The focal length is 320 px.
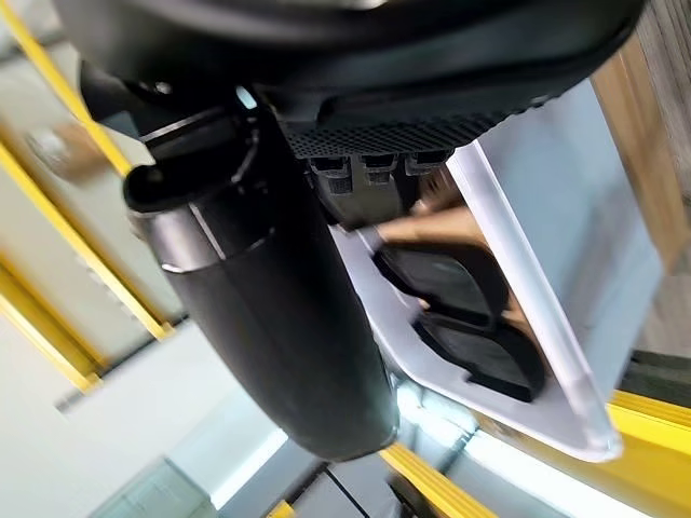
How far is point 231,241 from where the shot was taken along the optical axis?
6.5 centimetres

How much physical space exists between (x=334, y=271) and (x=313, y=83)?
1.57 inches

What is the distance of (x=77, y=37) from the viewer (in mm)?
52

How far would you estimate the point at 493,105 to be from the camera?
2.70 inches

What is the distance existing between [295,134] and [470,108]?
42 mm

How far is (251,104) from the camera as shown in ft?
0.207

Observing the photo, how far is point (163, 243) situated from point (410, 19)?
5.9 cm

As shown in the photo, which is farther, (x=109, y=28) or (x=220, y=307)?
(x=220, y=307)

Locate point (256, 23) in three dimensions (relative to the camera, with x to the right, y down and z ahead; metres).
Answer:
(-0.013, -0.037, 0.050)

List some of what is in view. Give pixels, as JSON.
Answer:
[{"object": "box wall", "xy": [540, 281]}]

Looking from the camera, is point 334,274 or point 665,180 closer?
point 334,274

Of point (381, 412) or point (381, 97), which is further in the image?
point (381, 412)

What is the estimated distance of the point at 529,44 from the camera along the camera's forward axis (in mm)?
54

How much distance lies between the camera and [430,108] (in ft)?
0.234

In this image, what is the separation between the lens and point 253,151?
63 mm

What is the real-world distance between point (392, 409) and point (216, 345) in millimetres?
57

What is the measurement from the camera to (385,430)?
0.098m

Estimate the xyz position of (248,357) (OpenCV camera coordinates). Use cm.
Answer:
(-2.3, 2.2, 7.9)
